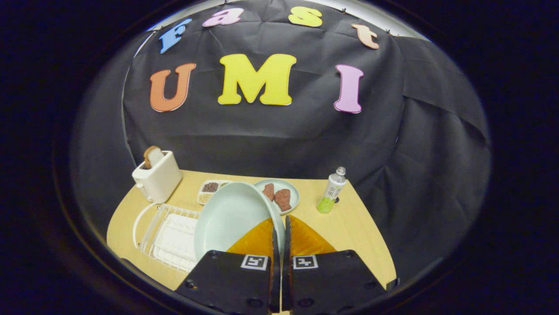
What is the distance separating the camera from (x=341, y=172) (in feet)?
1.342

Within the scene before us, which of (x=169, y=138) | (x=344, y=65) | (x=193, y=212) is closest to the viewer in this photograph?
(x=193, y=212)

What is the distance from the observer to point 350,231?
397mm

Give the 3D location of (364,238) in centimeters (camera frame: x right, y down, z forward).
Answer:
(30.8, 33.7, 36.0)

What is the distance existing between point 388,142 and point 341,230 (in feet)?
2.267

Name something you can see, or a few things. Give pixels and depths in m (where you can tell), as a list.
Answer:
- wooden desk (349, 227): 0.415 m
- pale green round plate (231, 216): 0.204 m
- clear bottle (332, 190)
- white wire dish rack (167, 236)
- small compartment tray (212, 189): 0.547 m

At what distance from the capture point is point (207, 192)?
524mm

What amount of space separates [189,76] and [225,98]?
0.852ft

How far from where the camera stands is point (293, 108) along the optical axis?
0.619m

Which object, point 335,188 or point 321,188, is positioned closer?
point 335,188

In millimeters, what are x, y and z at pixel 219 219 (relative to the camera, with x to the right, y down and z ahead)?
(-104, 121, 204)

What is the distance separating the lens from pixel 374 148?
0.729m

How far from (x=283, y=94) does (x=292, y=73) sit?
0.411 ft

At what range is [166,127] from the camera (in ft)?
1.993

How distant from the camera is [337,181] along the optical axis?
0.412 m

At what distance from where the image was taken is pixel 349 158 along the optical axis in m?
0.766

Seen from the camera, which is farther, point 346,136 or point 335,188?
point 346,136

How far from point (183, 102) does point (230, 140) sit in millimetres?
360
